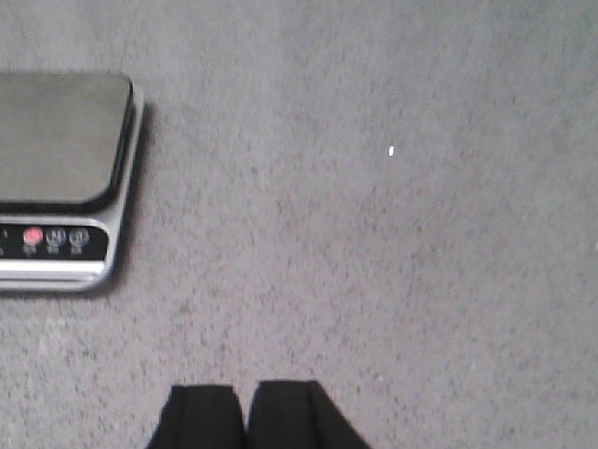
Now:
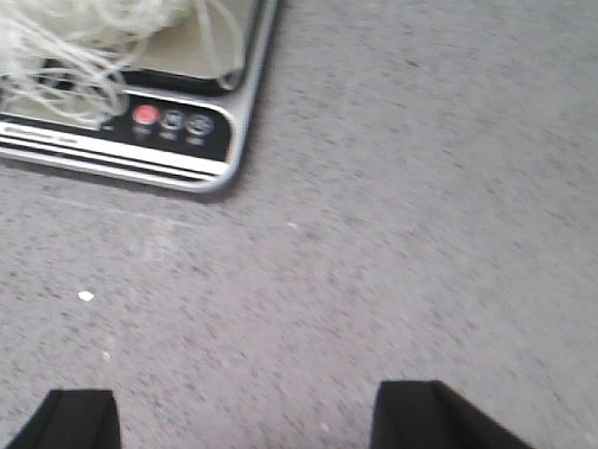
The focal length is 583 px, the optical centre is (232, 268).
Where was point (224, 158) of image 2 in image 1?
[103, 259]
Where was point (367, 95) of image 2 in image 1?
[218, 198]
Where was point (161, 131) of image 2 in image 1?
[47, 247]
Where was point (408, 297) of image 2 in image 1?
[268, 345]
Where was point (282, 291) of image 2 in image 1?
[163, 358]
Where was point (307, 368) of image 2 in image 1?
hidden
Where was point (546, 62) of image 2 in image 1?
[354, 155]
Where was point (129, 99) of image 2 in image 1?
[17, 228]
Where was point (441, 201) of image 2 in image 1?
[286, 267]
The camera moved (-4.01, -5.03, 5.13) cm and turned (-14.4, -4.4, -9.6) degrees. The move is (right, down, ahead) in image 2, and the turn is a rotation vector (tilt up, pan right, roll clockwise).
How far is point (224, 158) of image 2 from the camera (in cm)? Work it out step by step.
Same point in image 1: (103, 259)
Lens distortion: small
With the camera's turn undone = (103, 259) rotated by (14.4, 4.4, 9.6) degrees = (161, 92)
Disparity in y = 92 - 158 = -66 px
Pixels from centre = 92 - 268 = -176 px
Depth = (focal length * move down - pixels from centre * move ahead) / disparity = (583 * (-5.03) - (-176) * 5.13) / (-66) = (-2932.49 - (-902.88)) / (-66) = -2029.61 / (-66) = 30.8 cm
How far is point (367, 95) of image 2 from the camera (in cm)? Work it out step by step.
Same point in image 1: (218, 198)
Lens distortion: small
With the camera's turn undone = (218, 198) rotated by (14.4, 4.4, 9.6) degrees = (289, 44)
Disparity in x = 289 - 367 = -78 px
Pixels from centre = 289 - 232 = 57 px
Depth = (focal length * move right - pixels from centre * move ahead) / disparity = (583 * (-4.01) - 57 * 5.13) / (-78) = (-2337.83 - 292.41) / (-78) = -2630.24 / (-78) = 33.7 cm
